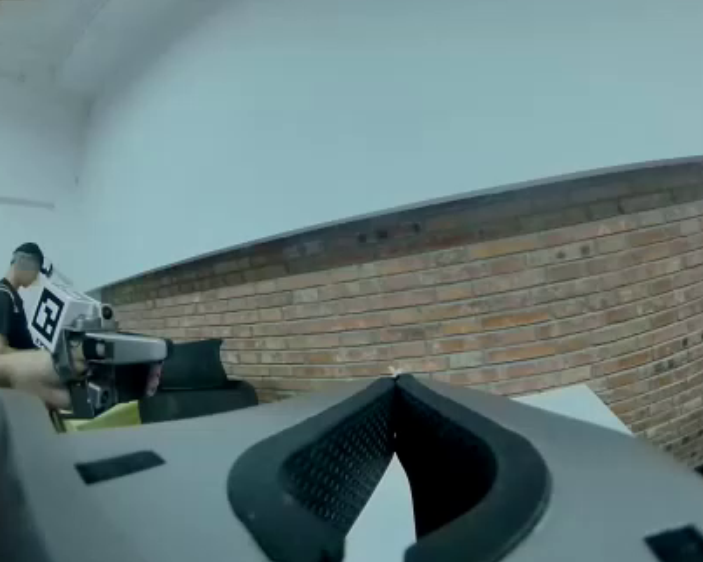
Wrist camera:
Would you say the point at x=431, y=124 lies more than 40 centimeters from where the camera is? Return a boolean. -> true
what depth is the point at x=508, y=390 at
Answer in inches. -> About 30.2 inches from the camera.
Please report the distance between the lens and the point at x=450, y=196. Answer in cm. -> The point at x=450, y=196 sits about 67.0 centimeters away.
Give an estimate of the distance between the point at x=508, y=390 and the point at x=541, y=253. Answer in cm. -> Straight line: 47.0 centimeters.
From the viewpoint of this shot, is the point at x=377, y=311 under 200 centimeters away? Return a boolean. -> true
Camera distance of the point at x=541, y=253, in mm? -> Looks like 692 millimeters.
